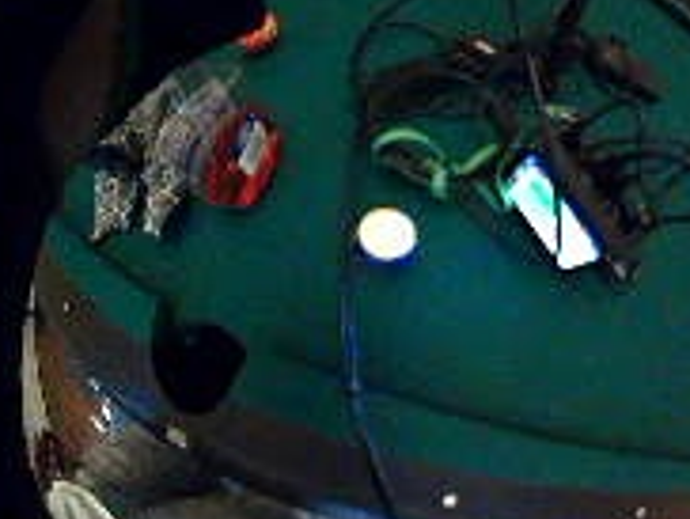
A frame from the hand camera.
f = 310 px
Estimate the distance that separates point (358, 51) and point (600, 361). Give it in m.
0.462 m
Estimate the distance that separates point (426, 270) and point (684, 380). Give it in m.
0.329 m
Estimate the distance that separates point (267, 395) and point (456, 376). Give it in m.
0.176 m
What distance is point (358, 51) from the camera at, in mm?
353 mm
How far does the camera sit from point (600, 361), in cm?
21.2 cm
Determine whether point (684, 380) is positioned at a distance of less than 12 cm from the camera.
no
